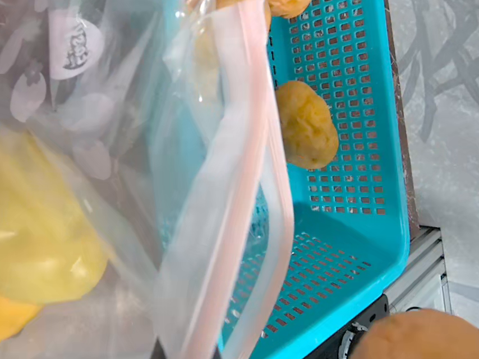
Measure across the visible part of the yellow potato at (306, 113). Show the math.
True size ≈ 8.3 cm
Edges: (301, 82), (315, 168)
Size in the image = √((315 - 301)² + (168 - 82)²) = 87 px
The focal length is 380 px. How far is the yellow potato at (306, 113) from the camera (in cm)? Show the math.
Depth = focal length · true size / size in the image = 380 · 8.3 / 87 = 36.3 cm
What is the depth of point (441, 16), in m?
0.61
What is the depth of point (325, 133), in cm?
36.7
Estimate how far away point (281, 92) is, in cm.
37.0
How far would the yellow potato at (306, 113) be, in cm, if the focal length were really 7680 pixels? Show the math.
Depth = focal length · true size / size in the image = 7680 · 8.3 / 87 = 732.7 cm
